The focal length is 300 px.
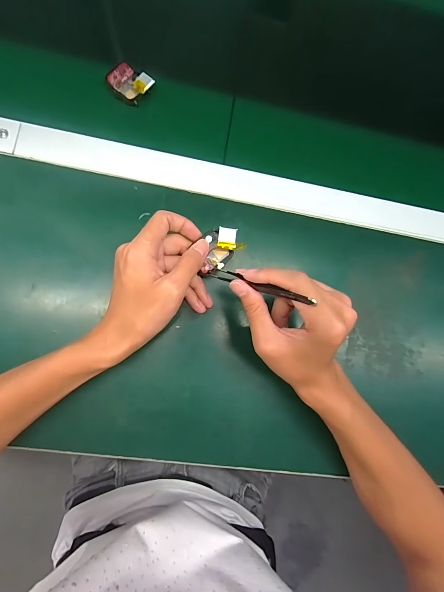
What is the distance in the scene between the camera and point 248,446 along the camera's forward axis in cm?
33.1

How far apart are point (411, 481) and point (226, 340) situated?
9.15 inches

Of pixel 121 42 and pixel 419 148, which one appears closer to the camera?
pixel 121 42

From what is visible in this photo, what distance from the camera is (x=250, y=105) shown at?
0.91 meters

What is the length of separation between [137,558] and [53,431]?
0.15 metres

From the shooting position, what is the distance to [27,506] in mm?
956

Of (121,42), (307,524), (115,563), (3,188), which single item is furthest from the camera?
(307,524)

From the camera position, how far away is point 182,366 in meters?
0.33

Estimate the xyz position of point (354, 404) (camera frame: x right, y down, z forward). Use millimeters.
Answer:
(129, 106, 291)

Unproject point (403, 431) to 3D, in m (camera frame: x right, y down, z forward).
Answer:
(0.223, 0.166, 0.368)

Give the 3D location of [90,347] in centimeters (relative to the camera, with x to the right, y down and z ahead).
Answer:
(-11.6, 4.6, 26.4)

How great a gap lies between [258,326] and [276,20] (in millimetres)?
1232

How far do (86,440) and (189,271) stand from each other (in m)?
0.21

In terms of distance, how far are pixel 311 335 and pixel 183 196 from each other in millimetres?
218

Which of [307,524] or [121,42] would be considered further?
[307,524]

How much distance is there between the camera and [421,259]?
37.1 centimetres

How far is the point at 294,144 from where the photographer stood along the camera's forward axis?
863 millimetres

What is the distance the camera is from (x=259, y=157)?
2.812ft

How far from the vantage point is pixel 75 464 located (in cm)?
50.5

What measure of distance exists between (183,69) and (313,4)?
52.6cm

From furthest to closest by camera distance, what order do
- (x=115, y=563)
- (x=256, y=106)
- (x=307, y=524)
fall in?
(x=307, y=524), (x=256, y=106), (x=115, y=563)

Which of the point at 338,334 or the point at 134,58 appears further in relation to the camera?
the point at 134,58

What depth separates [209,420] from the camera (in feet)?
1.08
